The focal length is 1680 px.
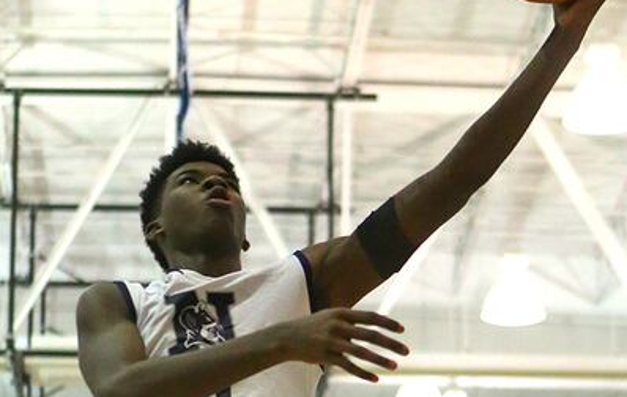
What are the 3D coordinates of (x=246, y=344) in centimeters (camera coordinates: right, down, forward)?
(-10, 22, 251)

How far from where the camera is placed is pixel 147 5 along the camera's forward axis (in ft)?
38.4

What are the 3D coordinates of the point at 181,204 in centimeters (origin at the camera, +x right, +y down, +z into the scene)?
(-26, 1, 328)

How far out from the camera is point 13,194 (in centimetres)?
1118

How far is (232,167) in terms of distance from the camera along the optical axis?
344cm

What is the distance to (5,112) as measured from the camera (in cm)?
1213

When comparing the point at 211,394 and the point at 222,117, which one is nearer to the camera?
the point at 211,394

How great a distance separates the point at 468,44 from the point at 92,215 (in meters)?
3.75

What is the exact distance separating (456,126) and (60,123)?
3077 millimetres

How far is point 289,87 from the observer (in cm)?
1243

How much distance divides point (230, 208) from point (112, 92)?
790 centimetres

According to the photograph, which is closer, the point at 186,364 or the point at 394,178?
the point at 186,364

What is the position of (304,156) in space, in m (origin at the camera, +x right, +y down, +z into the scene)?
(-0.07, -0.34, 13.49)

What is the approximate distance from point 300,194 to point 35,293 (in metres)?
3.43

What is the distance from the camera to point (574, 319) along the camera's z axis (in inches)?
628

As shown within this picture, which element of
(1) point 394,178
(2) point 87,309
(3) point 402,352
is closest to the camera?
(3) point 402,352

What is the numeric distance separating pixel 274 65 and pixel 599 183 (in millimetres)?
3251

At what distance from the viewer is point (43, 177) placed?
13713 millimetres

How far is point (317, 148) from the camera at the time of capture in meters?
13.4

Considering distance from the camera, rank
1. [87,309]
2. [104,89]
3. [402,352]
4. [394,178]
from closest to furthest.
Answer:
[402,352], [87,309], [104,89], [394,178]

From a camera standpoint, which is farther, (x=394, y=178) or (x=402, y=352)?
(x=394, y=178)

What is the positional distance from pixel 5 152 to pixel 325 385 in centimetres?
302

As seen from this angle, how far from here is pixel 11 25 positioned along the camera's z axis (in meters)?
11.7
